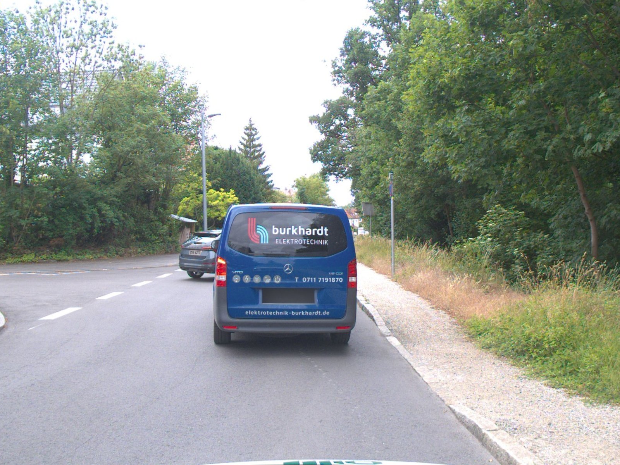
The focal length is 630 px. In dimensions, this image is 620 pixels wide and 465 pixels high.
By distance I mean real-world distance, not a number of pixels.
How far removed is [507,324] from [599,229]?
7872mm

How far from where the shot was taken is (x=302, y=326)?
7.56m

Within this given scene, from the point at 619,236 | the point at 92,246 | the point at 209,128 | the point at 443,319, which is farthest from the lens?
the point at 209,128

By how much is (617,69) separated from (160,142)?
75.5 ft

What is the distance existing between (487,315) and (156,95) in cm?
2430

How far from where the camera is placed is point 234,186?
193ft

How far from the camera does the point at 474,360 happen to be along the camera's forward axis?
24.4 ft

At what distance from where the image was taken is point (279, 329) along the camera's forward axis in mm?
7535

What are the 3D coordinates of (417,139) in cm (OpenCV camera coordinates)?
(387, -318, 2259)

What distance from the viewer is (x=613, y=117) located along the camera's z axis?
1071cm

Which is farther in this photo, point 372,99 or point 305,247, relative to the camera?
point 372,99

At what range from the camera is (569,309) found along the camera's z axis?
7250 mm

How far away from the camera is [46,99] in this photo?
960 inches

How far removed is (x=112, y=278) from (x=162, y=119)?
1296cm

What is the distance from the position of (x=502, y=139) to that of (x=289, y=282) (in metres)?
7.67

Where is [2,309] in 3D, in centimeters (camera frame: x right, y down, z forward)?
(-585, 139, 1180)

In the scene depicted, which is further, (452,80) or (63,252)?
(63,252)

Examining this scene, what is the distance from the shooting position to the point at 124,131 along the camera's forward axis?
29972 mm

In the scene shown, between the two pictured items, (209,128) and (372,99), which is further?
(209,128)

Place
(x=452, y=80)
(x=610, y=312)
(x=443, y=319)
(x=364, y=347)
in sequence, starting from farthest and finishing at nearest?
(x=452, y=80)
(x=443, y=319)
(x=364, y=347)
(x=610, y=312)

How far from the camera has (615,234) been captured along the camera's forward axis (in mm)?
14759

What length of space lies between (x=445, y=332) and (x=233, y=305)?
3.54m

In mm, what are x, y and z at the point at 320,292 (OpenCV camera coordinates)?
(128, 705, 7702)
